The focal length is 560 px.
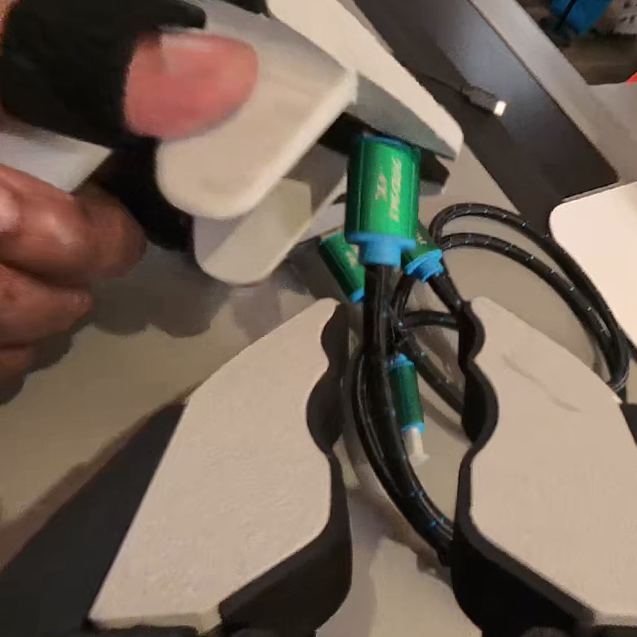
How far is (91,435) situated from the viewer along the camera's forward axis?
18.2 centimetres

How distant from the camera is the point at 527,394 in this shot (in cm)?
9.1

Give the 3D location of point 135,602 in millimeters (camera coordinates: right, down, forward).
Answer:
(-20, 33, 67)

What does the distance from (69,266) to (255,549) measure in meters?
0.096

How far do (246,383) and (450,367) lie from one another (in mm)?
154

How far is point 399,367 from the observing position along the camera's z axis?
160mm

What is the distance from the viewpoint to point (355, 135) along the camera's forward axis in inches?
5.95

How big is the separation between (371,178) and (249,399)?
0.070 m

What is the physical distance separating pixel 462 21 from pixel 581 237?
8.24 inches

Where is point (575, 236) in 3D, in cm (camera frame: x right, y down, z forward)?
(15.6, -4.8, 31.7)

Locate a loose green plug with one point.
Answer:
[406,404]

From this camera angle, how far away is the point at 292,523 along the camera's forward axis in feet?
0.243

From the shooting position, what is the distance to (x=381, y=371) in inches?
5.03

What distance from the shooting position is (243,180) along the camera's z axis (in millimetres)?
124

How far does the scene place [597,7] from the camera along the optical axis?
3444 mm
